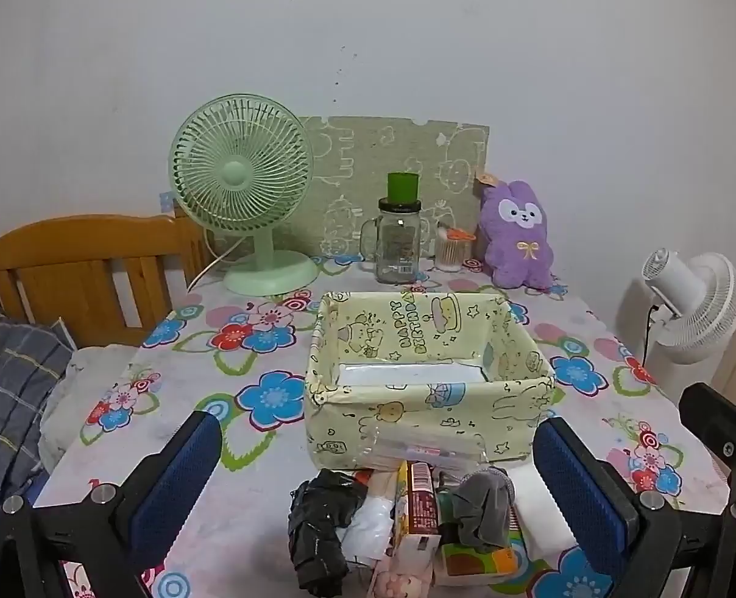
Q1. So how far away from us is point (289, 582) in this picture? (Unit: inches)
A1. Approx. 8.2in.

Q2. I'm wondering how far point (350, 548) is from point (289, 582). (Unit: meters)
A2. Approx. 0.054m.

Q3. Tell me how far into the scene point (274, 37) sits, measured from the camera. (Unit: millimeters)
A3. Approx. 580mm.

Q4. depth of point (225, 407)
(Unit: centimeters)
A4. Approx. 37.2cm.

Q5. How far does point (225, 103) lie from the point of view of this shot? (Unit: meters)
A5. Approx. 0.442m.

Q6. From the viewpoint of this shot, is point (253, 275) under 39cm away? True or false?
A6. False.

